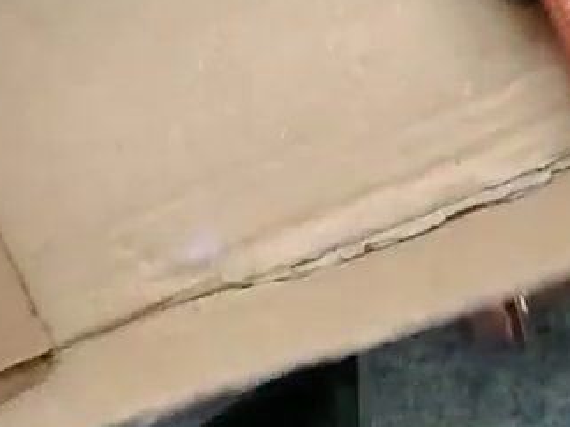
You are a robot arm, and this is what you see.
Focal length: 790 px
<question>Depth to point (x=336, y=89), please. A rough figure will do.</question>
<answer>I'd estimate 5 in.</answer>
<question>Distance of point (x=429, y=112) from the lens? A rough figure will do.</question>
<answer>That's 5 in.</answer>
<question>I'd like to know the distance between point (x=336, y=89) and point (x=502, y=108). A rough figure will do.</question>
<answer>Close to 1 in.</answer>
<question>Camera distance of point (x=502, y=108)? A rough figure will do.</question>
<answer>5 in from the camera.</answer>
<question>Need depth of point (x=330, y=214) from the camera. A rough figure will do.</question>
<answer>That's 5 in.</answer>
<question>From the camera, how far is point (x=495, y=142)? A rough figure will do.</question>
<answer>Depth: 5 in.</answer>
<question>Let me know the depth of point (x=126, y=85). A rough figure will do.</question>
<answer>5 in, roughly.</answer>
